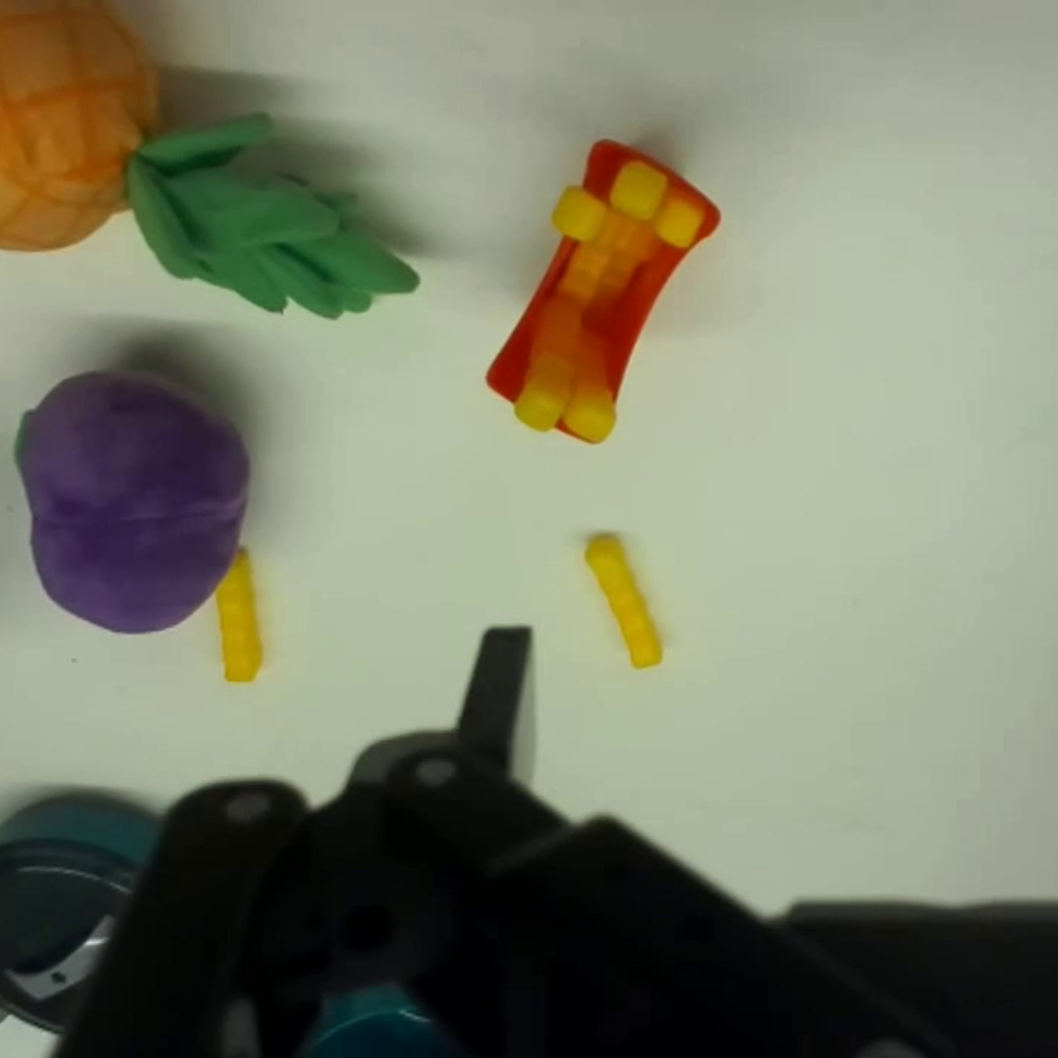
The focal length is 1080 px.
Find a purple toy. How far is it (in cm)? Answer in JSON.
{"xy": [130, 453], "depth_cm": 32.1}
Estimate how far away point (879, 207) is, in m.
0.332
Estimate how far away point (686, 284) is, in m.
0.344
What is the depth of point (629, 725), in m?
0.424
